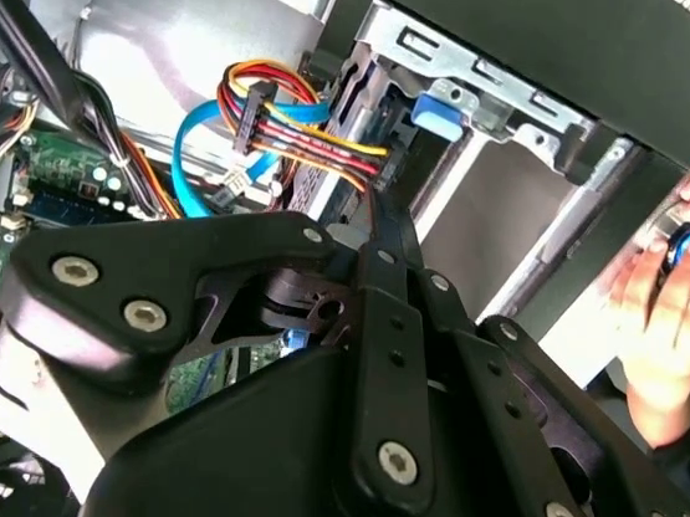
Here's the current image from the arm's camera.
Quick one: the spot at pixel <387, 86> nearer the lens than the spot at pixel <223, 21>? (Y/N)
Y.
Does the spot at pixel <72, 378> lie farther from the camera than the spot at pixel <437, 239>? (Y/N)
N.
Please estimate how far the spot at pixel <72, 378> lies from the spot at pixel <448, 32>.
Straight line: 12.4 cm.
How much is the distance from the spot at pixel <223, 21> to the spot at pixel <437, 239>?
It's about 17.9 cm.
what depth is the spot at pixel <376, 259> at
I'd estimate 11.6 cm.
